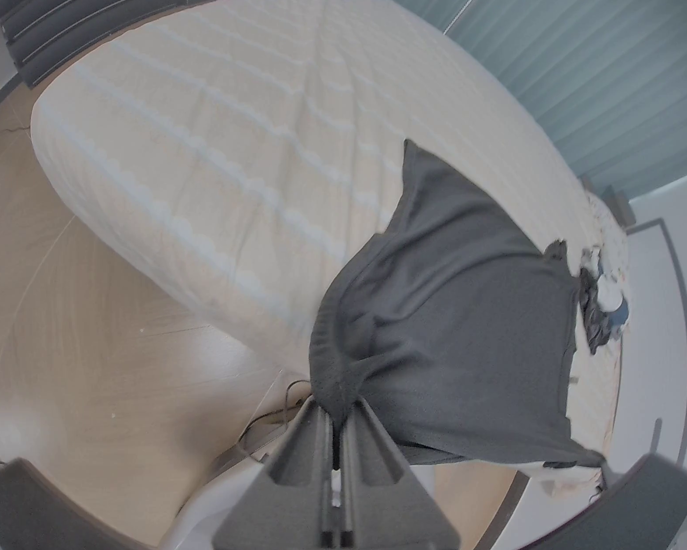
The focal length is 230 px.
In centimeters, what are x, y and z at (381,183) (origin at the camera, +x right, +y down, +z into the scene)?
(4.7, -11.1, 26.7)

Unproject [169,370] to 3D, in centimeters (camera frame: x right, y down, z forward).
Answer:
(-44.0, 24.2, 46.3)

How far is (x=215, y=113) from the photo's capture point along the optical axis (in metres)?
0.206

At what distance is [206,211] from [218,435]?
0.594 meters

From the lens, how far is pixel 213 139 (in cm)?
19.9

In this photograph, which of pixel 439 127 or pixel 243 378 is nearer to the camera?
pixel 439 127

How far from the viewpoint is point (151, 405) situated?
422 millimetres

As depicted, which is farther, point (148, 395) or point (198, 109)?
point (148, 395)

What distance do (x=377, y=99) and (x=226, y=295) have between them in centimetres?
36.8

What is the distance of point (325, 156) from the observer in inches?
9.71

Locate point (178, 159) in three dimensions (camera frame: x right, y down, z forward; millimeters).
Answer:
(-162, -116, 181)

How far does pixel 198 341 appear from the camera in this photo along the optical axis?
50.9 centimetres

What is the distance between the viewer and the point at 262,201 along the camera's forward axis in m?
0.203

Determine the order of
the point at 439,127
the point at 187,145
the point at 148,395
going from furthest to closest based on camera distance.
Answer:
the point at 148,395, the point at 439,127, the point at 187,145

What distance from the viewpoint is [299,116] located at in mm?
244

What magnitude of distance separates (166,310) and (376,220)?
1.876 feet

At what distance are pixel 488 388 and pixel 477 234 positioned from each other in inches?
7.88

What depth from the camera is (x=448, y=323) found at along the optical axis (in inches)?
9.31

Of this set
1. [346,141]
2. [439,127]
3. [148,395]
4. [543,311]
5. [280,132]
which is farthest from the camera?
[148,395]

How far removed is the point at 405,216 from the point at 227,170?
19.4 centimetres

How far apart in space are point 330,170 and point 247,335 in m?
0.200

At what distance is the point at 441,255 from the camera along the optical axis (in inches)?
9.97

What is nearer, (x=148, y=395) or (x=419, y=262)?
(x=419, y=262)
